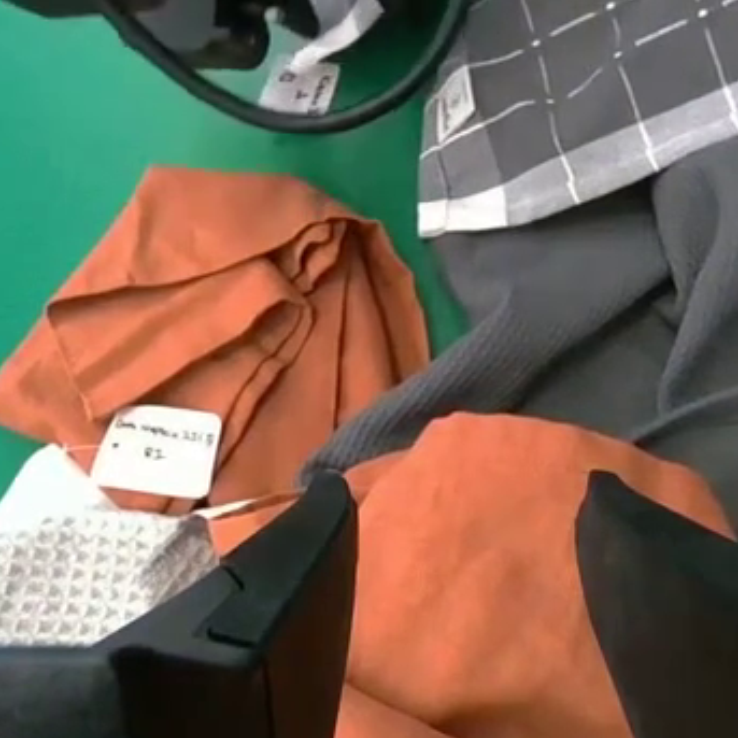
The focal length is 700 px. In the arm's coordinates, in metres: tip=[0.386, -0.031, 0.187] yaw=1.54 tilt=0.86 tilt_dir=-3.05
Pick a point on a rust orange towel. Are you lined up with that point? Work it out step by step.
Rust orange towel: pixel (502, 577)
Where the gripper would land if lowered straight down: (486, 618)
Offset right in the image ≈ 0.005 m
Offset up in the image ≈ 0.010 m
Image right, in the arm's axes = (cos(yaw), sin(yaw)) = (cos(1.54), sin(1.54)) = (0.031, 1.000)
Image up, in the arm's axes = (-sin(yaw), cos(yaw)) = (-1.000, 0.031)
Move = offset right * image right + offset up * image up = 0.005 * (0.031, 1.000) + 0.010 * (-1.000, 0.031) = (-0.010, 0.005) m
New position = tip + move = (0.386, -0.031) + (-0.010, 0.005) = (0.376, -0.026) m
Distance to move = sqrt((-0.010)^2 + 0.005^2) = 0.011 m
Lined up (within 0.02 m)? 0.011 < 0.02, so yes
